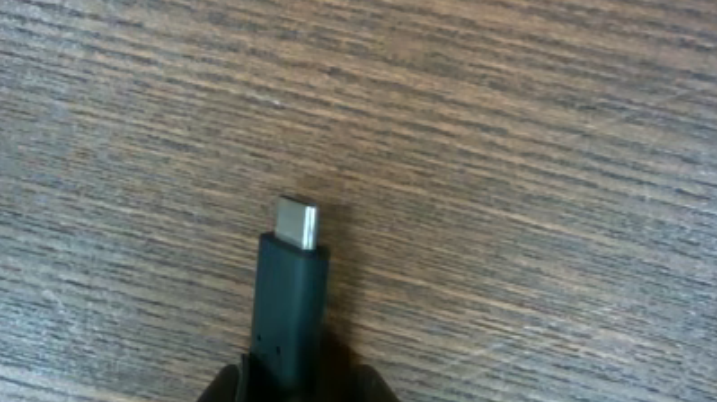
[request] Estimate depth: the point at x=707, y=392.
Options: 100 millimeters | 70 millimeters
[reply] 100 millimeters
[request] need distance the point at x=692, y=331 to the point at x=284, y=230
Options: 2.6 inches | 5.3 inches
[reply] 2.6 inches
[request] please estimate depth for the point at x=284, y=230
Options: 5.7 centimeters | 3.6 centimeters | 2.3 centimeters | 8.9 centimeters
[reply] 8.9 centimeters
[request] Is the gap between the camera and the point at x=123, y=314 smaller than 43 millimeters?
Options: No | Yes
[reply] No
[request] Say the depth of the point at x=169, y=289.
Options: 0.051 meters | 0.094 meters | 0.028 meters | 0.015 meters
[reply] 0.094 meters
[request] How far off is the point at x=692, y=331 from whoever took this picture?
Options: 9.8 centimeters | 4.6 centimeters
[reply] 9.8 centimeters
